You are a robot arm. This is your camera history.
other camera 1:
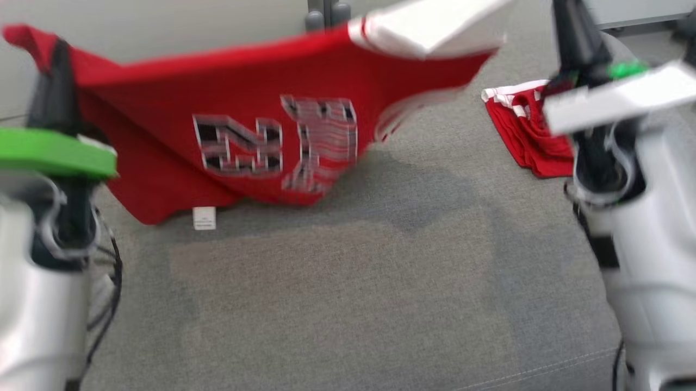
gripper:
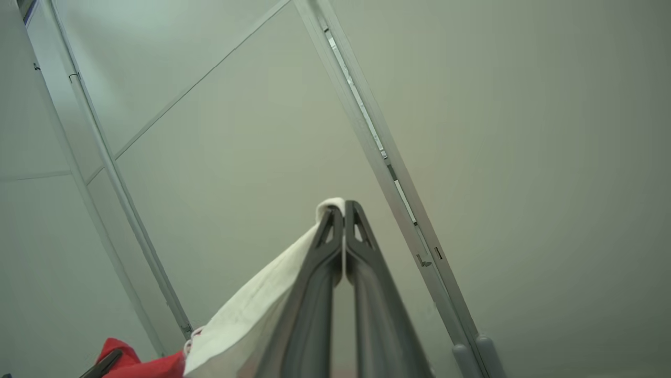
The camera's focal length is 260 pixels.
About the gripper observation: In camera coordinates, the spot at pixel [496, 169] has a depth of 43.3 centimeters.
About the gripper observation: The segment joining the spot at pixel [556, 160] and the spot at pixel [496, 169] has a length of 8.9 centimeters.
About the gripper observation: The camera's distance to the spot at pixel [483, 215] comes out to 45.4 centimeters.
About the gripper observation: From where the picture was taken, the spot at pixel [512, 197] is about 43.3 centimeters away.
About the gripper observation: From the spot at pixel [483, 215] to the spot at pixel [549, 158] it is 13.5 centimeters.
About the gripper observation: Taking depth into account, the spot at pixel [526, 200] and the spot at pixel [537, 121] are 12.9 centimeters apart.
